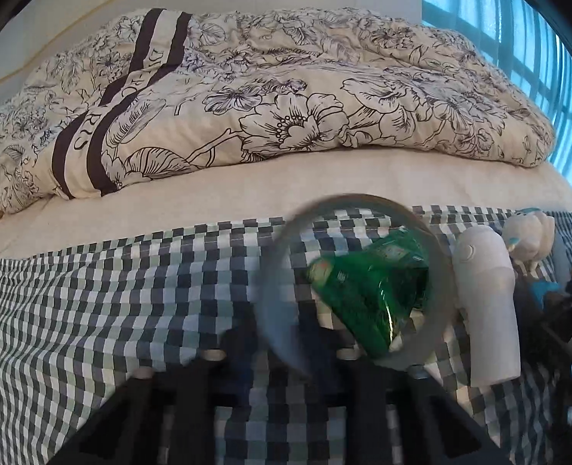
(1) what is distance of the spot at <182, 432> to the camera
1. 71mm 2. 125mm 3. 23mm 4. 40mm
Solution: 4.
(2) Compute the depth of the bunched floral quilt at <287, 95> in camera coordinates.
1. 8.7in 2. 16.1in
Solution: 1.
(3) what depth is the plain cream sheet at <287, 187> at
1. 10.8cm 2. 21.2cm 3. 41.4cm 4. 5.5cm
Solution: 2.
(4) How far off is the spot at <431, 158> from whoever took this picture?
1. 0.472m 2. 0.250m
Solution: 2.
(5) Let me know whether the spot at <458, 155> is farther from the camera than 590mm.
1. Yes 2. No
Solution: 2.
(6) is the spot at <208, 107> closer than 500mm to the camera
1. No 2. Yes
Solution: 2.
